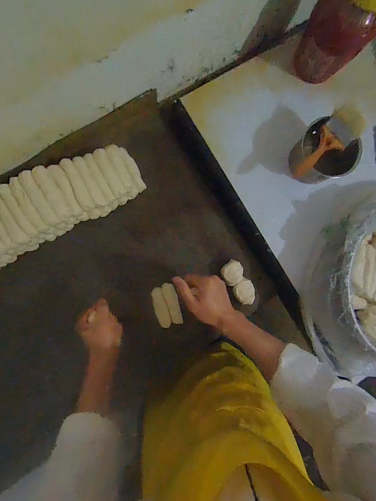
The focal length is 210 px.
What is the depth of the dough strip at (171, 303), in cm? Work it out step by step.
Edge pixels: (165, 283), (180, 324)
Real span: about 11.1 cm
Span in the image = sqrt((180 - 165)^2 + (324 - 283)^2) = 44 px
Depth = focal length * real span / span in the image = 210 * 11.1 / 44 = 53.0 cm
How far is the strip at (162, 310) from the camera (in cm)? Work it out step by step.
Edge pixels: (154, 288), (166, 328)
Real span: about 10.5 cm
Span in the image = sqrt((166 - 154)^2 + (328 - 288)^2) = 42 px
Depth = focal length * real span / span in the image = 210 * 10.5 / 42 = 52.5 cm
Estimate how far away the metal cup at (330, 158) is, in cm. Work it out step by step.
Edge pixels: (329, 116), (289, 173)
Real span: about 15.9 cm
Span in the image = sqrt((329 - 289)^2 + (173 - 116)^2) = 70 px
Depth = focal length * real span / span in the image = 210 * 15.9 / 70 = 47.7 cm
